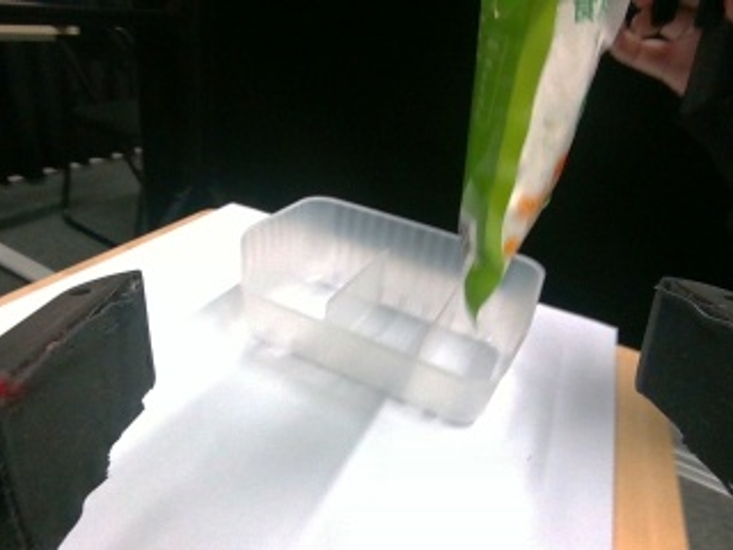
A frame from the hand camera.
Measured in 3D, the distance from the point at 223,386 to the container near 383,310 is 18.4 centimeters.
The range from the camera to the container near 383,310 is 50.0 centimeters.
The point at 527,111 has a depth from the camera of 19.0 centimeters.
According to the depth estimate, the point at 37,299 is 43.1 centimeters from the camera.
